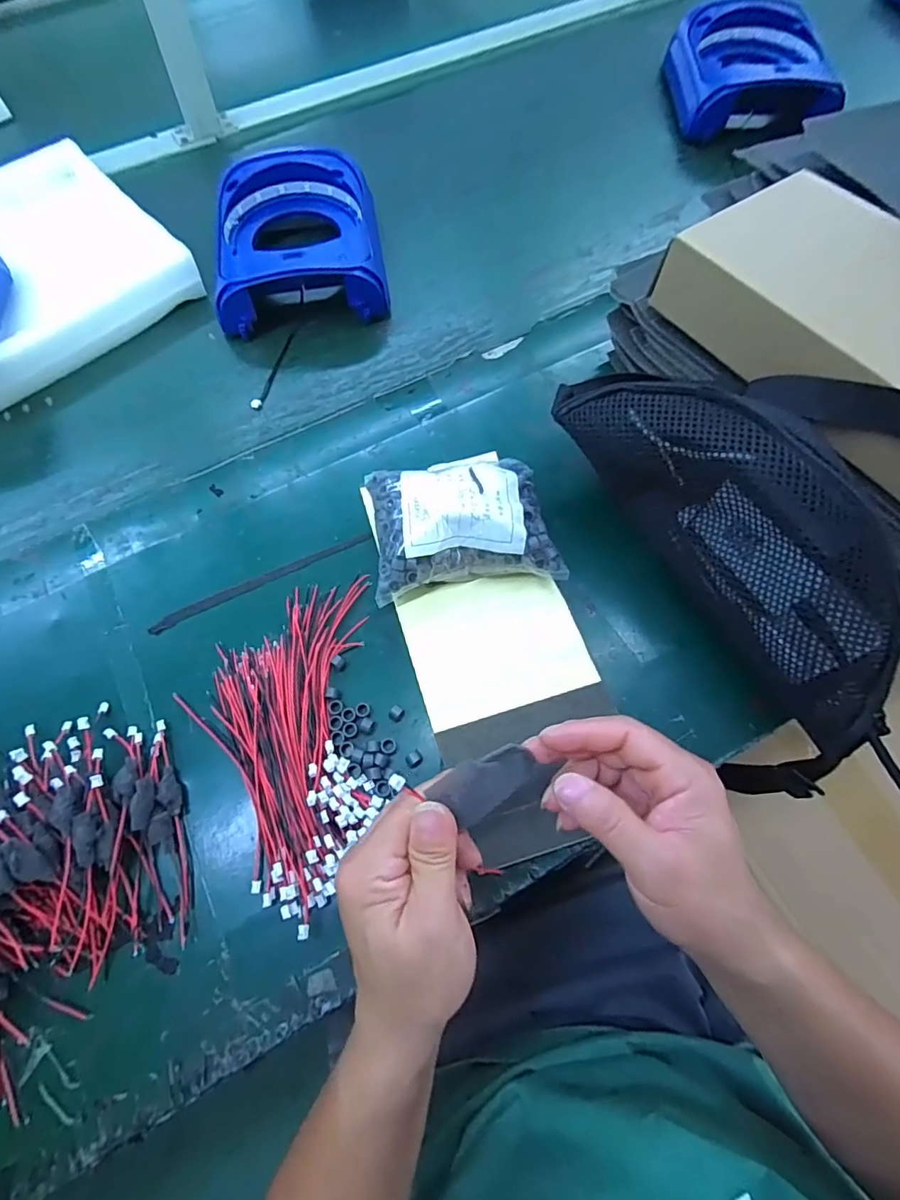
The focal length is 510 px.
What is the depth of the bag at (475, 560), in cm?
37.8
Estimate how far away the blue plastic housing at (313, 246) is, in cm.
53.2
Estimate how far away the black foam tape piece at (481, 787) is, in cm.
25.8
